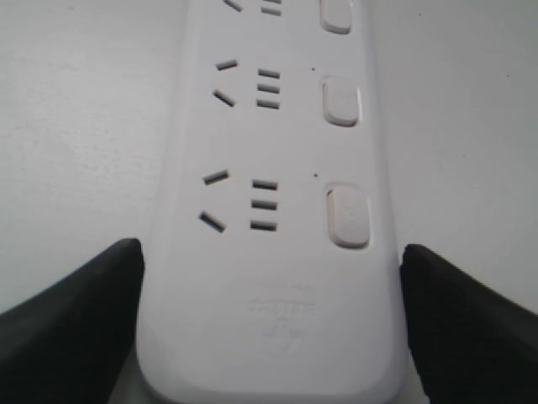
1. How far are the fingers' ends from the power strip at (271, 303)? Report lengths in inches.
The gap is 1.2 inches.
